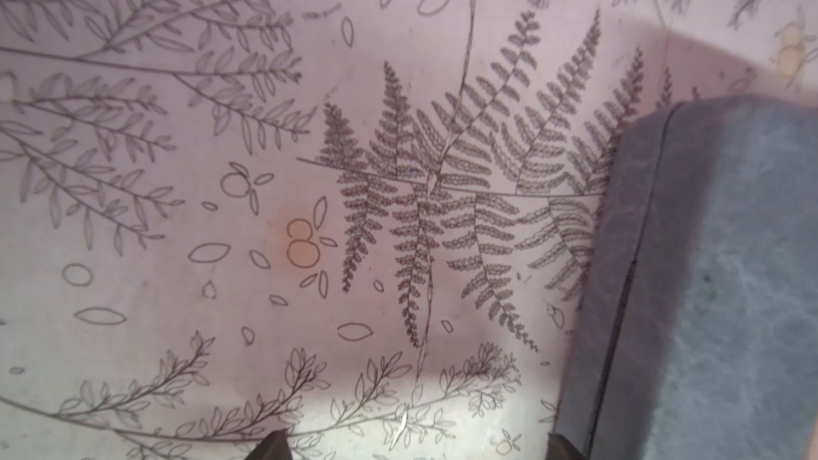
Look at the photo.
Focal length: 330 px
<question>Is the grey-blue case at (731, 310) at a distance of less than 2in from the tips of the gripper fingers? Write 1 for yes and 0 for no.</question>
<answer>0</answer>
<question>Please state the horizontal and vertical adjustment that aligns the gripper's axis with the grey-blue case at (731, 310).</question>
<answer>right by 3.1in / up by 1.5in</answer>
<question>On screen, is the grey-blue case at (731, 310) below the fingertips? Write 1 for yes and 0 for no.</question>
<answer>0</answer>
